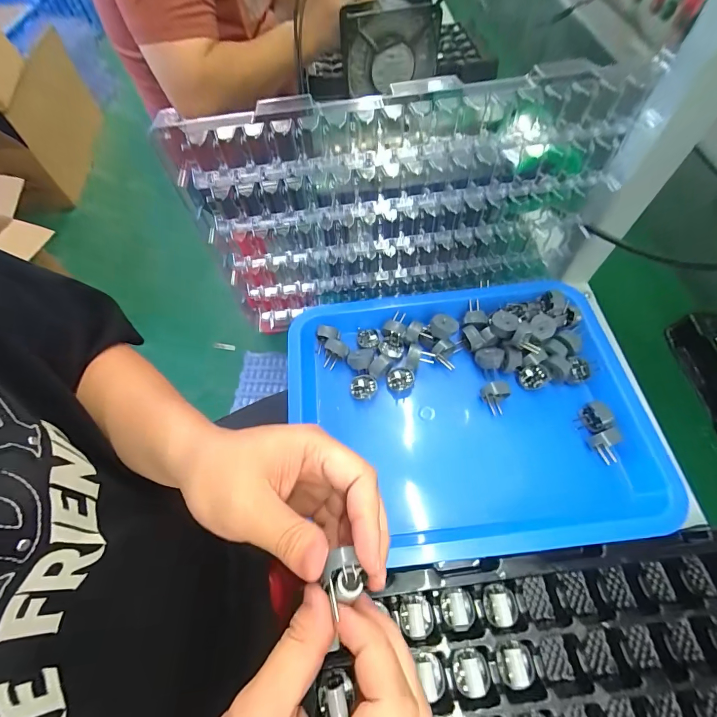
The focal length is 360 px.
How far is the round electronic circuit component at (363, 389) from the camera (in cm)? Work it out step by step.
Endpoints: (350, 387), (377, 387)
True span ≈ 2.9 cm
Apparent span = 377 - 350 = 27 px
Distance = focal length · true span / apparent span = 360 · 2.9 / 27 = 38.7 cm
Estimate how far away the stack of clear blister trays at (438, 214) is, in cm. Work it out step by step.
Endpoints: (152, 132), (666, 66)
True span ≈ 48.3 cm
Apparent span = √((666 - 152)² + (132 - 66)²) = 518 px
Distance = focal length · true span / apparent span = 360 · 48.3 / 518 = 33.6 cm
